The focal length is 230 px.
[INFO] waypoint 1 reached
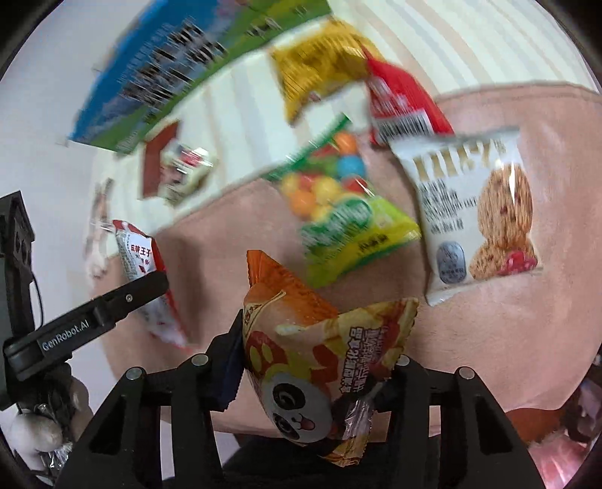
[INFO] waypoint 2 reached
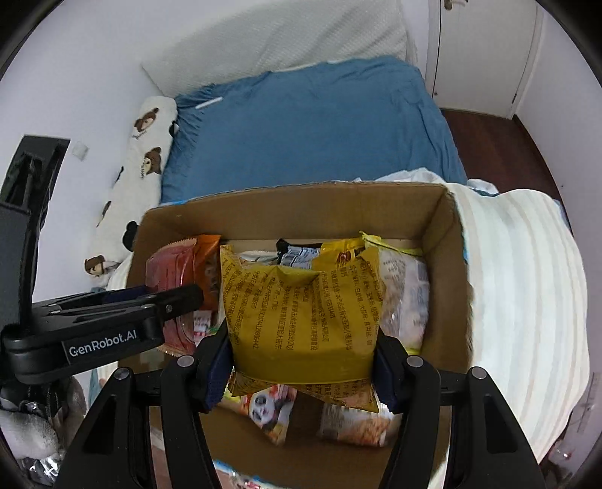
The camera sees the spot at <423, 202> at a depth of 167 mm.
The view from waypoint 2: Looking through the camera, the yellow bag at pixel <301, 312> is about 96 mm away.
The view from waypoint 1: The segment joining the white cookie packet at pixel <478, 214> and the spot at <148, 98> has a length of 332 mm.
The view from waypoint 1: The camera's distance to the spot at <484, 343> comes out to 132 mm.
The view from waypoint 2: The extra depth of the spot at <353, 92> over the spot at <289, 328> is 690 mm.
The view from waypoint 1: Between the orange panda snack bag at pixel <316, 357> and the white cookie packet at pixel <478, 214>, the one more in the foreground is the orange panda snack bag.
